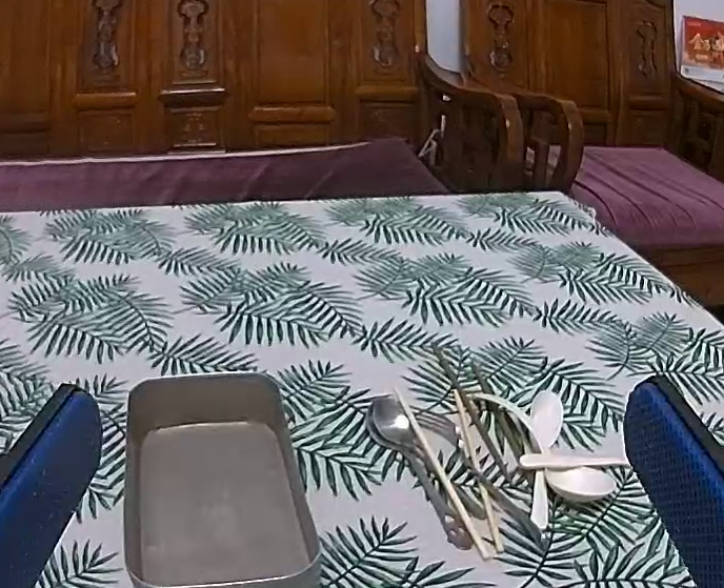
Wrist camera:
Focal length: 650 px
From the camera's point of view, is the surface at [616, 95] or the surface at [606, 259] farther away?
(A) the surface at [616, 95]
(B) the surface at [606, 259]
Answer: A
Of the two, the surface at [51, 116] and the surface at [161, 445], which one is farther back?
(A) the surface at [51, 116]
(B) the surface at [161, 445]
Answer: A
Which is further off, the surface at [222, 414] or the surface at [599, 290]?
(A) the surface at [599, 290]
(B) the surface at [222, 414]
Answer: A
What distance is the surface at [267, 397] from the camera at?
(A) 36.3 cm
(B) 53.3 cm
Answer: B
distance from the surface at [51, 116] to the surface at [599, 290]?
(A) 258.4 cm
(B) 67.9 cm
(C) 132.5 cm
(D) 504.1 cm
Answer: C
